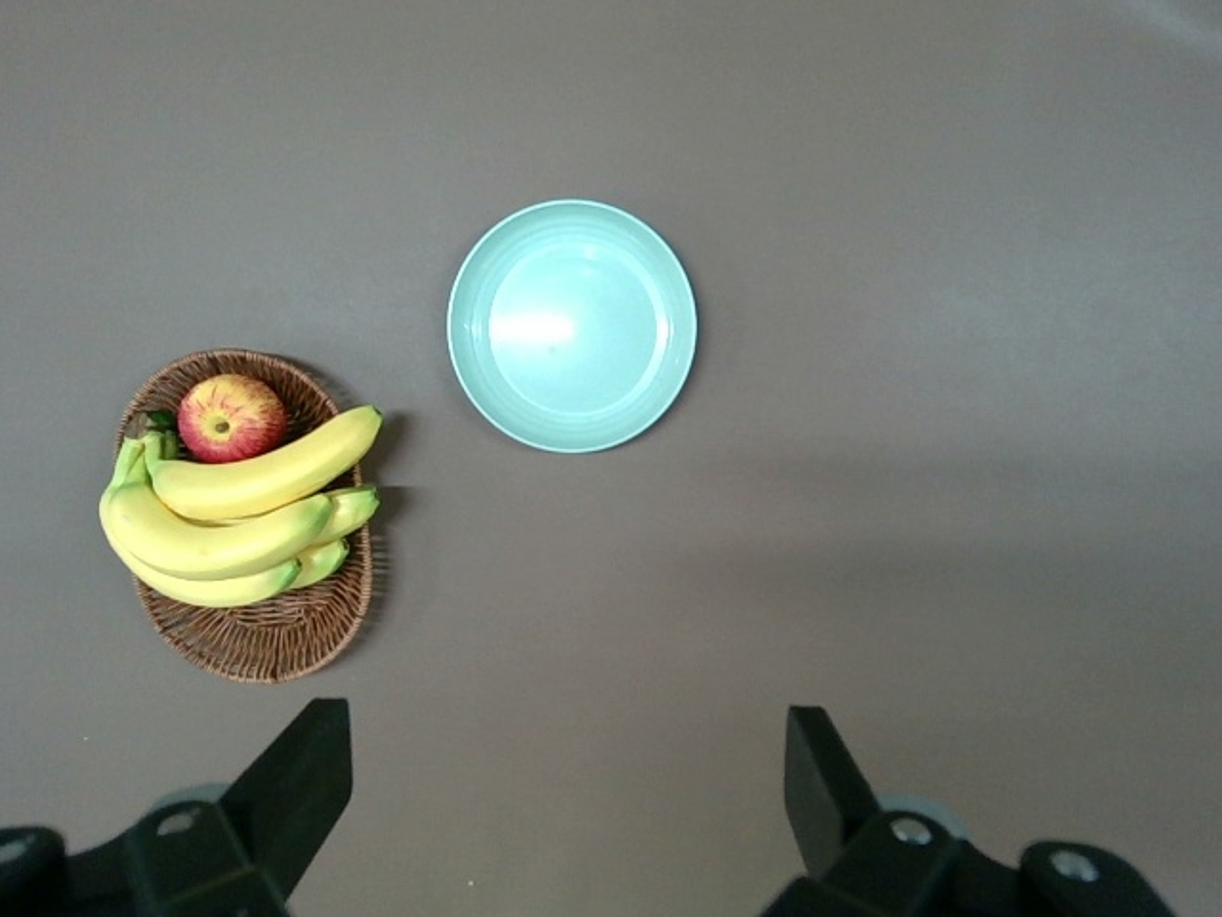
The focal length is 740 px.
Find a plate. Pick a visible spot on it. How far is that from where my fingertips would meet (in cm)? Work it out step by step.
Where the fingertips would meet: pixel (570, 746), depth ≈ 16.4 cm
Plate: pixel (569, 329), depth ≈ 60.6 cm
Ahead = object depth - fingertip depth = 60.6 - 16.4 = 44.2 cm
Right of the fingertips ≈ -2.8 cm
Down from the fingertips ≈ -17.4 cm
Straight-line distance = √(ahead² + right² + down²) = √(44.2² + (-2.8)² + (-17.4)²) = 47.6 cm
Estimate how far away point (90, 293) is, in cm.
61.7
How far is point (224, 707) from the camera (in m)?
0.66
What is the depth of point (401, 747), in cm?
66.0
